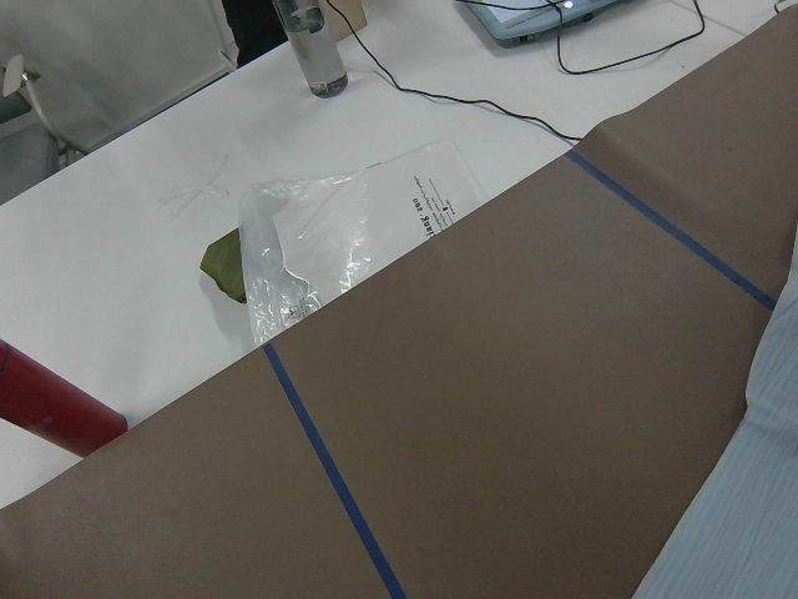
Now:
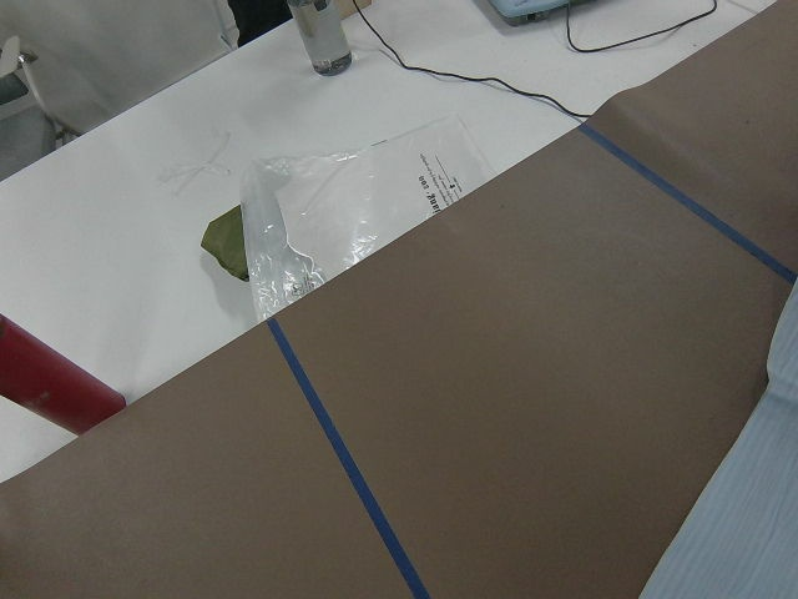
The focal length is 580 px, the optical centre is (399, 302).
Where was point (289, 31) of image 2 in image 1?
[287, 53]
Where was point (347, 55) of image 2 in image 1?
[342, 77]
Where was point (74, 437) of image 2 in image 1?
[77, 460]
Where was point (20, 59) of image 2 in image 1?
[24, 77]
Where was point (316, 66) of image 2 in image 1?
[312, 88]
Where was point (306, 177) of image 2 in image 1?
[302, 200]
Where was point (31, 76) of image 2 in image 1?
[34, 94]
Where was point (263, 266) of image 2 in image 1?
[260, 289]
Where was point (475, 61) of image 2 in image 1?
[468, 83]
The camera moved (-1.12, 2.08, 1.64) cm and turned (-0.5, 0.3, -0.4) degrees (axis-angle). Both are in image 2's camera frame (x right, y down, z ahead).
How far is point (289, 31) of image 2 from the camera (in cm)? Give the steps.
Same point in image 1: (287, 53)
Lens distortion: small
Without the rotation = (287, 53) rotated by (0.5, -0.3, 0.4) degrees = (285, 46)
Disparity in y = 46 − 31 = 15 px
Pixels from centre = 46 − 302 = -256 px
Depth = (focal length × move down − pixels from centre × move ahead) ÷ disparity = (580 × 2.08 − (-256) × 1.64) ÷ 15 = (1206.4 − (-419.84)) ÷ 15 = 1626.24 ÷ 15 = 108.4 cm
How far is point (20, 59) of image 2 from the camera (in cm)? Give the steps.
Same point in image 1: (24, 77)
Lens distortion: small
Without the rotation = (24, 77) rotated by (0.5, -0.3, 0.4) degrees = (20, 68)
Disparity in y = 68 − 59 = 9 px, too small to triangulate
Depth by eye ≈ 157.8 cm
